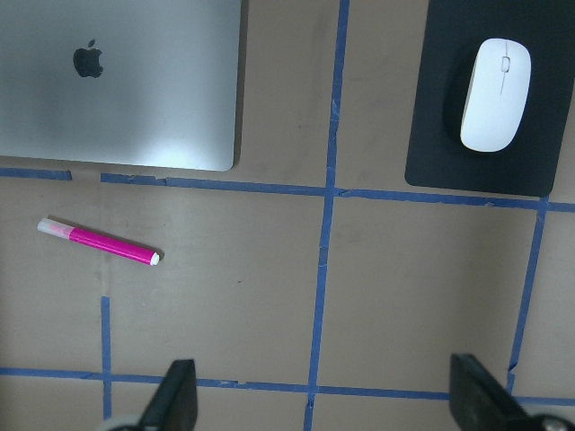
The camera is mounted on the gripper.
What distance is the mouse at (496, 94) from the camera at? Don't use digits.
Forty-two centimetres
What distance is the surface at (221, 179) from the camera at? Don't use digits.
Forty-five centimetres
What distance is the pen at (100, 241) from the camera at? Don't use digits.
Forty-six centimetres
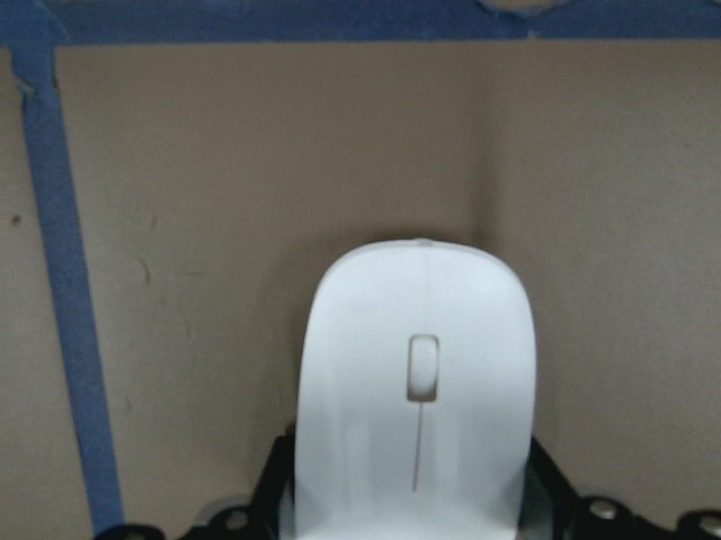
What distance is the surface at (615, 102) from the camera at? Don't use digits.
Thirteen centimetres
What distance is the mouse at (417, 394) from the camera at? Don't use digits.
Twelve centimetres
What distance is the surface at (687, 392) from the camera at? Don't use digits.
Fifteen centimetres
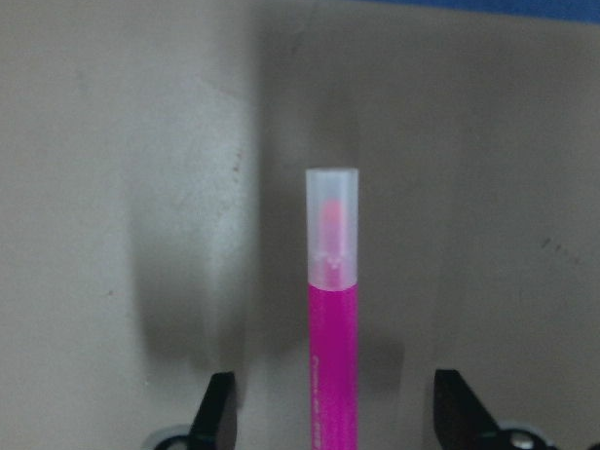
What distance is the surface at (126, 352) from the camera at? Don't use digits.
Fifteen centimetres
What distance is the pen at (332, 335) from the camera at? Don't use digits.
Fourteen centimetres
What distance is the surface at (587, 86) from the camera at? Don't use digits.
Fourteen centimetres
